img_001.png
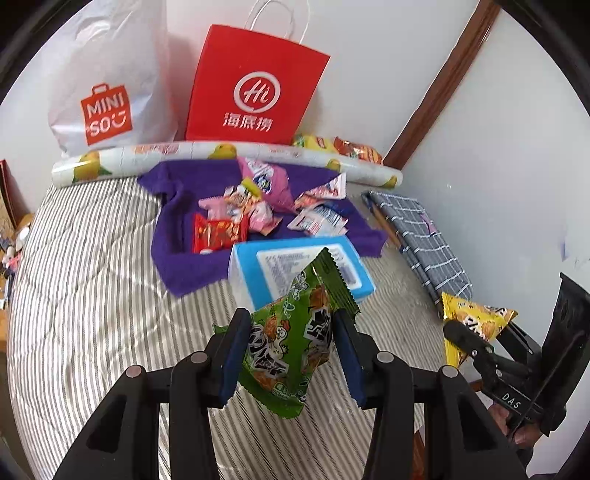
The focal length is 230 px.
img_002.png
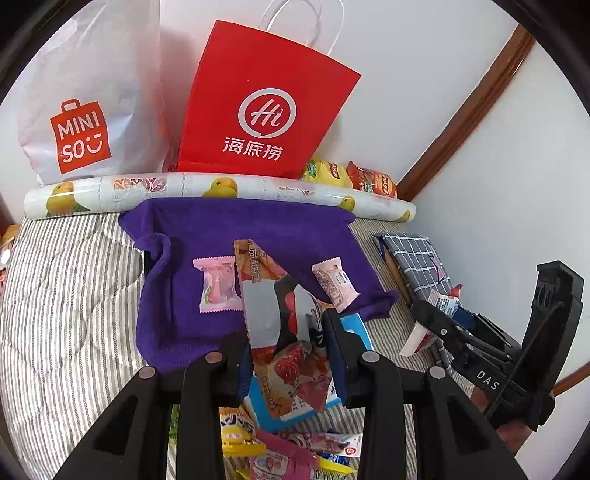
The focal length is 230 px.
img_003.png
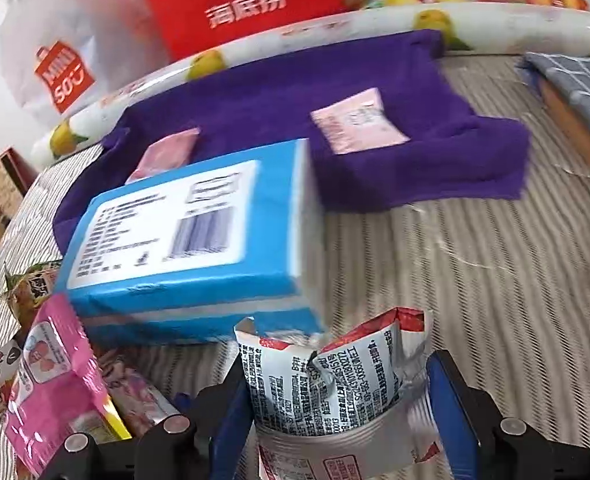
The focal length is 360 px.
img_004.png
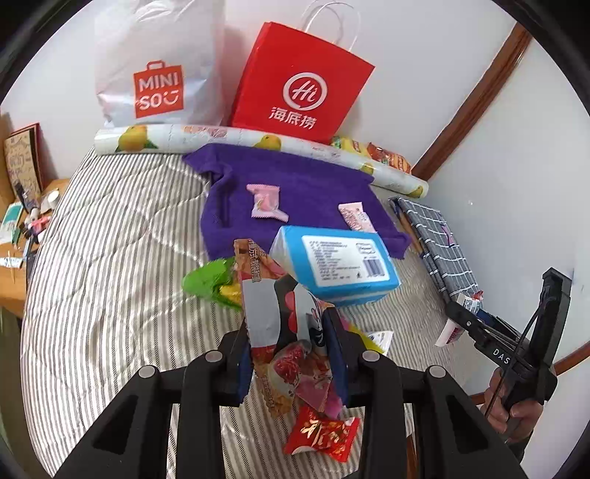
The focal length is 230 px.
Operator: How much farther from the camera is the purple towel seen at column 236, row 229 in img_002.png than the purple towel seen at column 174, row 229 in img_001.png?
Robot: 0.076m.
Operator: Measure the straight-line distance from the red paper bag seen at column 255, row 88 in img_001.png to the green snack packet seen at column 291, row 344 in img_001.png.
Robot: 0.401m.
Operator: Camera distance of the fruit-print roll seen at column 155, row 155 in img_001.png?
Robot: 0.290m.
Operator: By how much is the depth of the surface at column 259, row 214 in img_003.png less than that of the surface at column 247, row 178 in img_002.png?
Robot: 0.164m.
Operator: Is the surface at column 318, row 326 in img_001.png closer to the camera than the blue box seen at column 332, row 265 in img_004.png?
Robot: Yes.
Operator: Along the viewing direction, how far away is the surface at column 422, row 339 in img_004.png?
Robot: 0.312m.
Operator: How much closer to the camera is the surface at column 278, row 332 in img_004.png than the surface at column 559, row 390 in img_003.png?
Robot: 0.023m.
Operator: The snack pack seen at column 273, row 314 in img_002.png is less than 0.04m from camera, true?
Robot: No.
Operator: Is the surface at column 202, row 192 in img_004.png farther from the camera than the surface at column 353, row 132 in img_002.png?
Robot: No.
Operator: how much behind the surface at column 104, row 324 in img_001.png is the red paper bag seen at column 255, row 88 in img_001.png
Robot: 0.145m.
